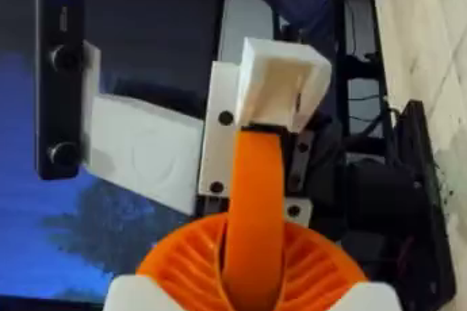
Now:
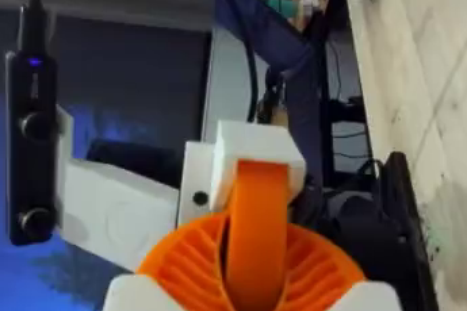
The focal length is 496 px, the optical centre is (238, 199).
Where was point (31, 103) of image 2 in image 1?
[60, 37]
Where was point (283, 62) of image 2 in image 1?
[300, 18]
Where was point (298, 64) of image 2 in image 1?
[315, 18]
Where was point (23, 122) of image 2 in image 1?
[53, 54]
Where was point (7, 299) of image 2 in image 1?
[22, 255]
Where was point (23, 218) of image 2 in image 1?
[52, 150]
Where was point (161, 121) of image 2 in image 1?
[173, 81]
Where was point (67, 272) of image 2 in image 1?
[80, 230]
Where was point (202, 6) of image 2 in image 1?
out of view
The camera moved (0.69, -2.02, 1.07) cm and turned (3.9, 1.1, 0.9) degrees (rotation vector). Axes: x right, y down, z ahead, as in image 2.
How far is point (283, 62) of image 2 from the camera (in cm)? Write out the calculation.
In image 1: (300, 18)
Lens distortion: small
Without the rotation = (300, 18) rotated by (-3.9, -1.1, -0.9) degrees = (287, 55)
Parallax in y = 55 − 62 = -7 px, too small to triangulate
Depth by eye ≈ 100.8 cm
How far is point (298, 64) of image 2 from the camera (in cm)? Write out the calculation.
In image 1: (315, 18)
Lens distortion: small
Without the rotation = (315, 18) rotated by (-3.9, -1.1, -0.9) degrees = (301, 55)
Parallax in y = 55 − 64 = -9 px, too small to triangulate
Depth by eye ≈ 98.3 cm
